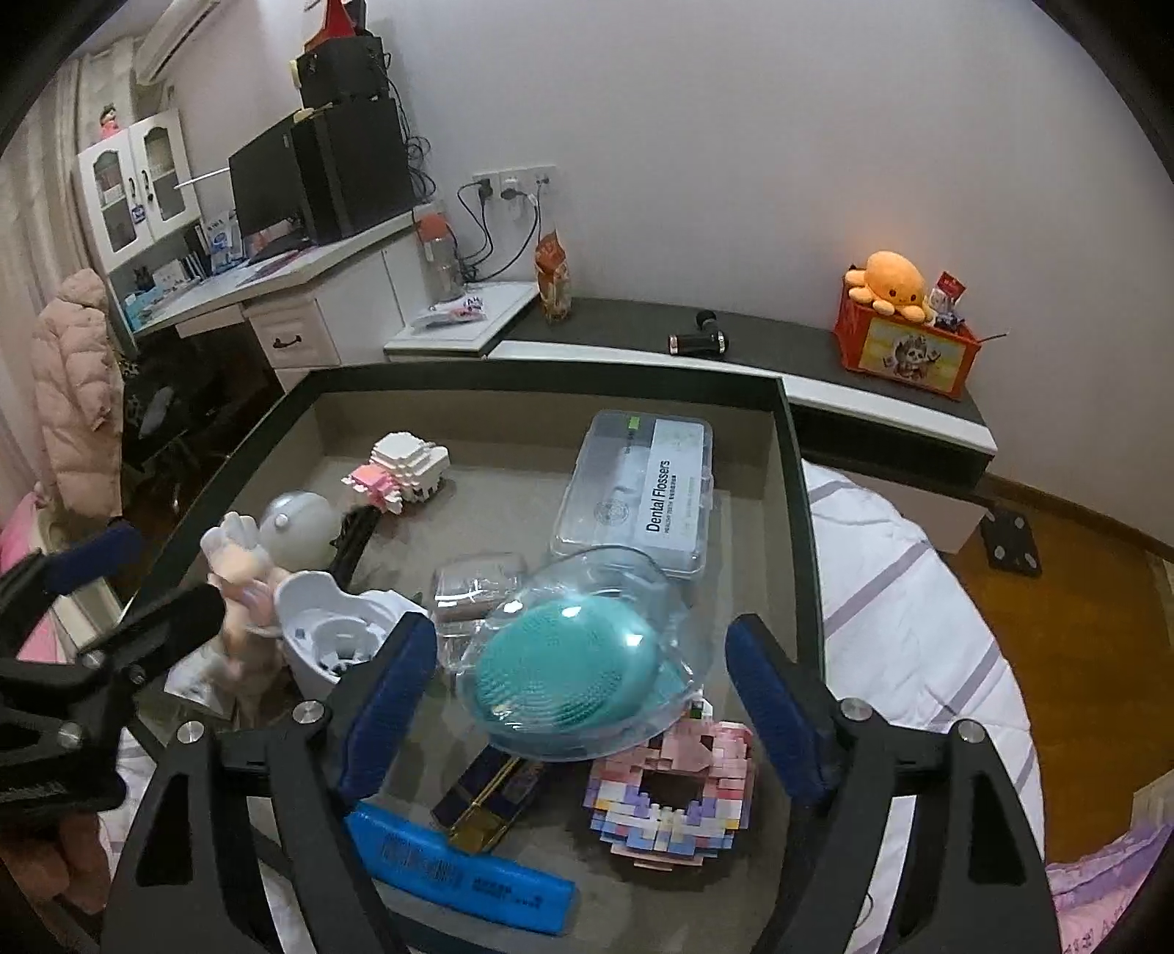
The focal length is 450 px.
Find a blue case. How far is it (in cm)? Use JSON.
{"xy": [455, 872], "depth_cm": 10.1}
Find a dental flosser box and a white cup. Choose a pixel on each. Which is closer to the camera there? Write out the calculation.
Dental flosser box: at (644, 490), depth ≈ 17.9 cm
White cup: at (337, 639), depth ≈ 13.6 cm
Compare the depths: 13.6 < 17.9
Answer: white cup
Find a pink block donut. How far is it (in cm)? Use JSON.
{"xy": [676, 792], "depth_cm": 11.4}
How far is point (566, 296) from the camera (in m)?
1.03
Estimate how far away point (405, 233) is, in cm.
97.5
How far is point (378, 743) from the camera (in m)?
0.07
